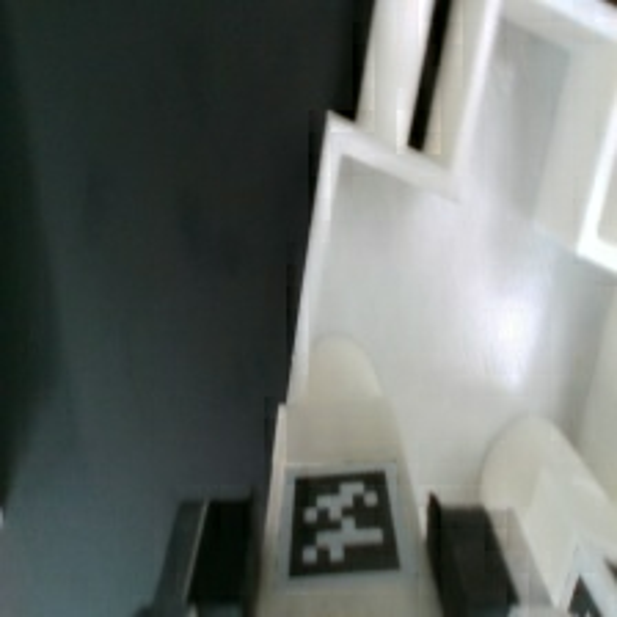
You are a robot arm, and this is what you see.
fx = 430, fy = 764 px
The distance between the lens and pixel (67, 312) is 148mm.
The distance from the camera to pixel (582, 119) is 133mm.
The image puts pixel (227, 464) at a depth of 156mm.
